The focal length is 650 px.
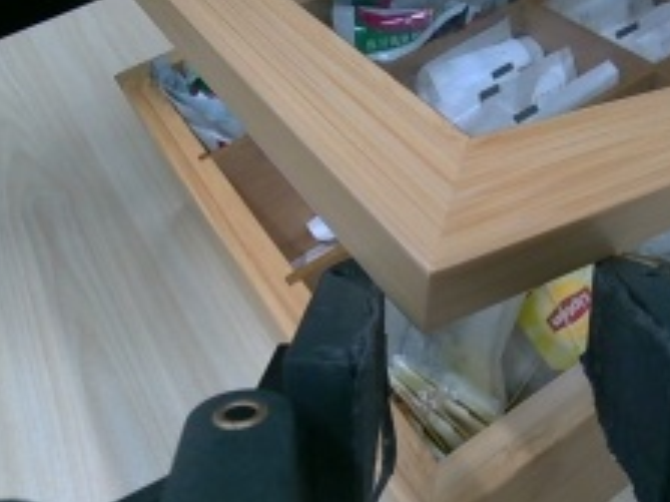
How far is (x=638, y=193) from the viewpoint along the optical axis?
0.083 meters

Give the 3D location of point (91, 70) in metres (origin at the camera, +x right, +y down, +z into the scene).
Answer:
(-0.154, -0.116, 0.448)

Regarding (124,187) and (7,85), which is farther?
(7,85)

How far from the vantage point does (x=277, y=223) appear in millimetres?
262

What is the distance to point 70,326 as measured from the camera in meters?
0.298

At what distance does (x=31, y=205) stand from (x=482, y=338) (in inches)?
11.02

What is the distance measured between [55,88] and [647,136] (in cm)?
42.1

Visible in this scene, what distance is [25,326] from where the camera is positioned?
0.305 m

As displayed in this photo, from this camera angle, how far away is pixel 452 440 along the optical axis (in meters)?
0.155

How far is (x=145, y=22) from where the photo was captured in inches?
18.84

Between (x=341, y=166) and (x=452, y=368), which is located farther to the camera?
(x=452, y=368)

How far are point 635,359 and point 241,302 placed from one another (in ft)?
0.732

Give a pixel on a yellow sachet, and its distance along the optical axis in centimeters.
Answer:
(554, 314), 16.8 centimeters

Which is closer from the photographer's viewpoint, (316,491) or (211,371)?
(316,491)

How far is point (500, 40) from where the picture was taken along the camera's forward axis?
256 mm

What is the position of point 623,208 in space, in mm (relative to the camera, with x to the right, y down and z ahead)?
(38, -6, 82)

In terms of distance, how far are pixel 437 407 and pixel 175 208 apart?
0.212m

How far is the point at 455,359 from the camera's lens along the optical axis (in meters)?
0.175
